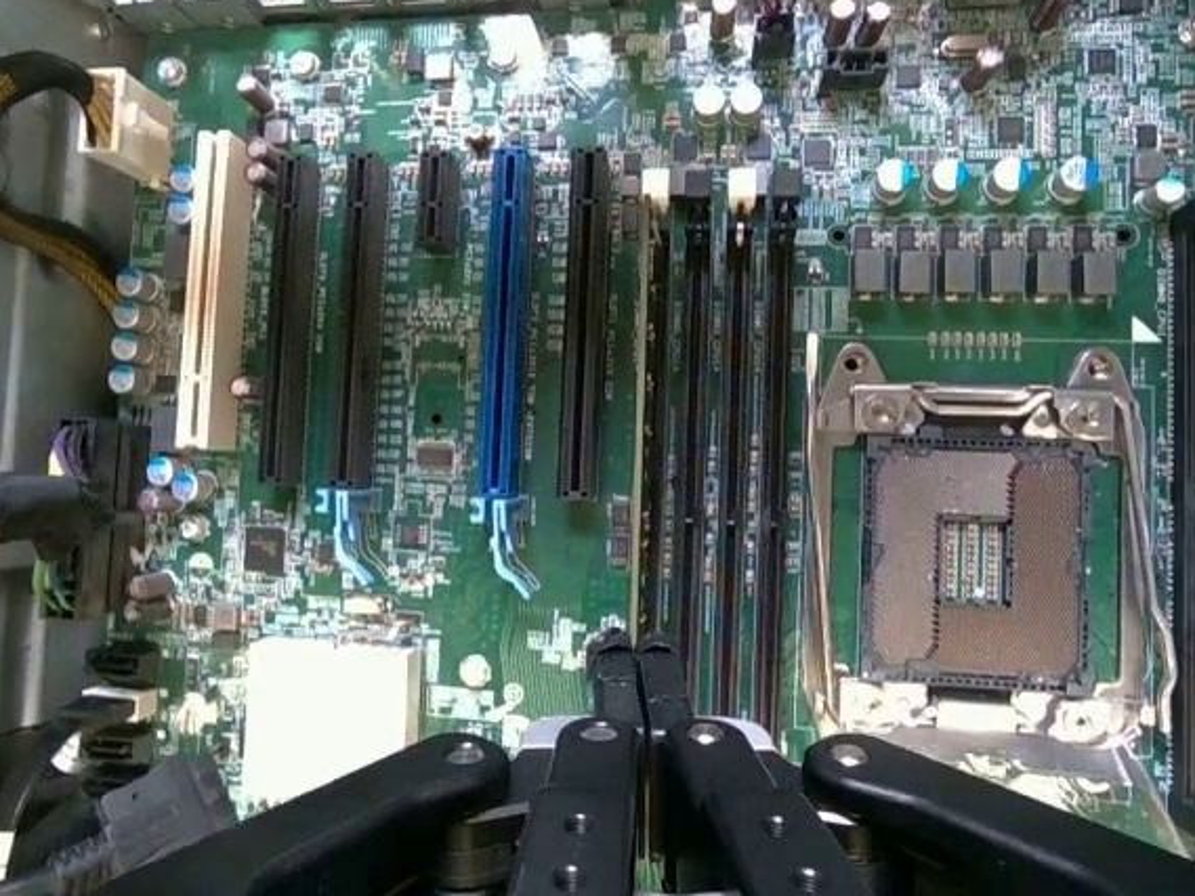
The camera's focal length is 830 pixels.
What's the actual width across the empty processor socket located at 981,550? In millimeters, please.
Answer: 49 mm
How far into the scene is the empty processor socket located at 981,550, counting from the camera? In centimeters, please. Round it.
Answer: 20 cm
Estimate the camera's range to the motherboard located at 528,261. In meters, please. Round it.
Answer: 0.22 m
